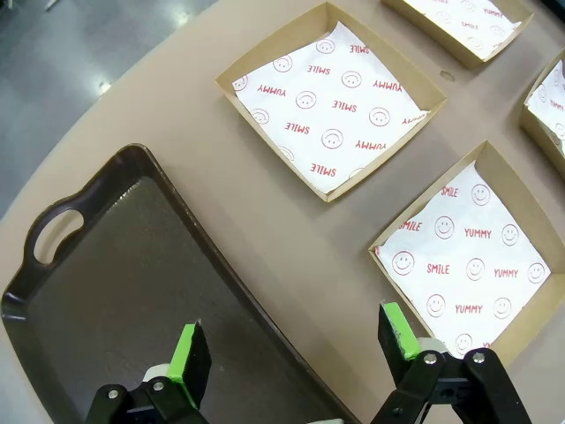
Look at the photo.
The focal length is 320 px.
1. Pick the farther one: the spot at pixel <494, 283> or the spot at pixel <330, 44>. Reply in plain English.
Farther: the spot at pixel <330, 44>
2. Could you tell me how far apart the tray near <106, 292> and the spot at pixel <494, 283> really are (cm)? Reply in plain English.
About 34.4 cm, straight-line.
3. Report the depth value at the tray near <106, 292>. [cm] Reply in plain English.
I'd estimate 26.4 cm.
4. How far apart are the spot at pixel <335, 316> and the spot at pixel <368, 55> in real space, point to point (cm)? Reply in plain English.
The distance is about 22.8 cm.
